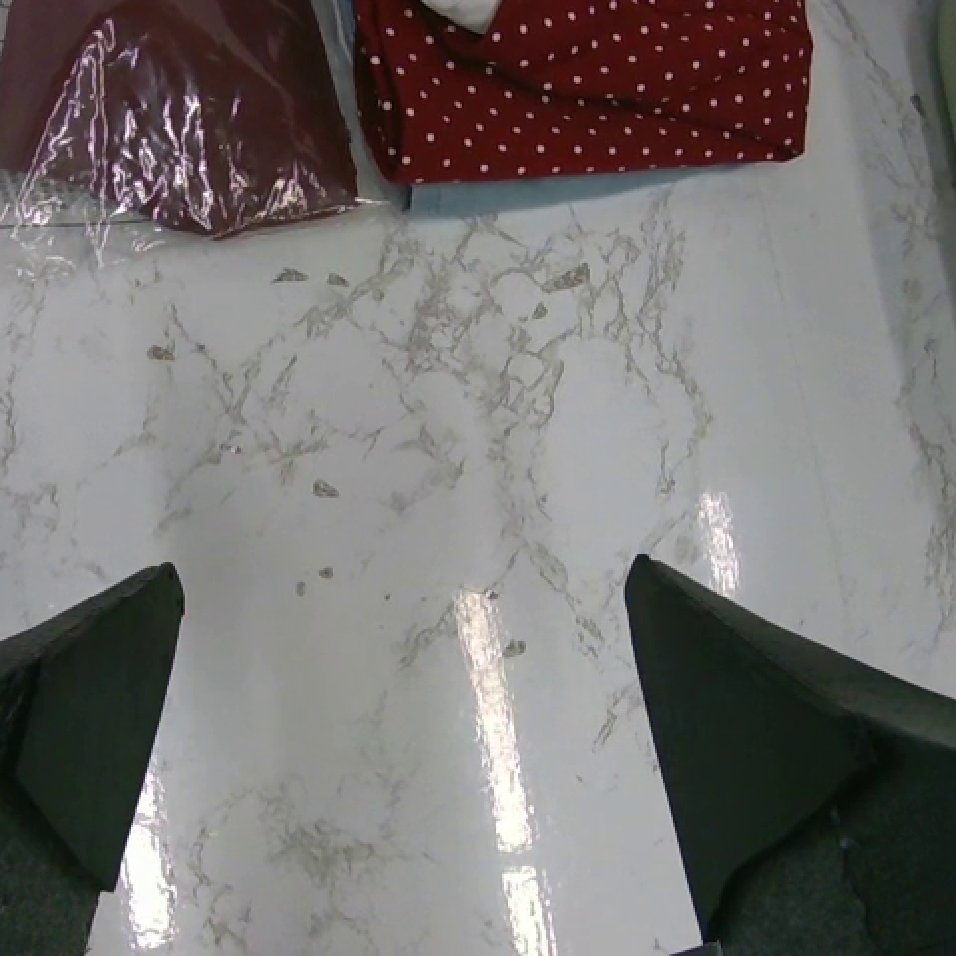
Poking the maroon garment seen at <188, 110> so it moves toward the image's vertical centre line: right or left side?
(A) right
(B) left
(B)
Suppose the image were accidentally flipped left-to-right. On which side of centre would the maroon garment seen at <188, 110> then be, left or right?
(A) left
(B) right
(B)
